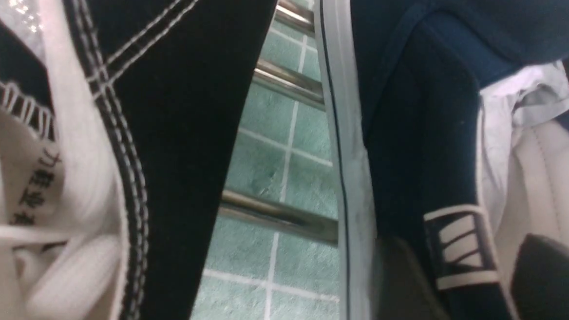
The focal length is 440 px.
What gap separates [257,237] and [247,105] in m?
0.08

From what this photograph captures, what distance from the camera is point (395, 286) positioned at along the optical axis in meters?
0.09

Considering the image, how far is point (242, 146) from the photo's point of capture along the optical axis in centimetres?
24.1

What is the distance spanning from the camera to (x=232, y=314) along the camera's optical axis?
0.21 m

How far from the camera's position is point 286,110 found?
265mm

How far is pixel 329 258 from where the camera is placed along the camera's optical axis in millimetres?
241

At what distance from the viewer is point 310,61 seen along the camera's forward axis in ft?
0.95

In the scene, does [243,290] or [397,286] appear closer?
[397,286]

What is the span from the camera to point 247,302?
0.698 ft

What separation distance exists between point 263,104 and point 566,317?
0.19 metres

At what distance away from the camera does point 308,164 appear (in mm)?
256

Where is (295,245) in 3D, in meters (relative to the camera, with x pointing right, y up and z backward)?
(0.006, -0.046, -0.235)

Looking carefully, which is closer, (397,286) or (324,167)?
(397,286)

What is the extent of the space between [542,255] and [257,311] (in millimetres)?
141

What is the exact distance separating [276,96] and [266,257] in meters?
0.10

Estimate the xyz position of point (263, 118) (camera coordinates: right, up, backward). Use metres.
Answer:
(-0.012, 0.024, -0.255)

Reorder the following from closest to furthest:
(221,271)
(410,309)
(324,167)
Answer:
(410,309), (221,271), (324,167)

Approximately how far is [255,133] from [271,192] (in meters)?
0.04

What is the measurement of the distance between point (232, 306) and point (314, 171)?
0.09 meters

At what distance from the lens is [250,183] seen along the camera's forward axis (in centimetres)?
23.4

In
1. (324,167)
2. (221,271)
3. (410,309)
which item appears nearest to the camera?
(410,309)

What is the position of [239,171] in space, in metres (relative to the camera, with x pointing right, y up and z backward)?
(-0.024, -0.006, -0.234)
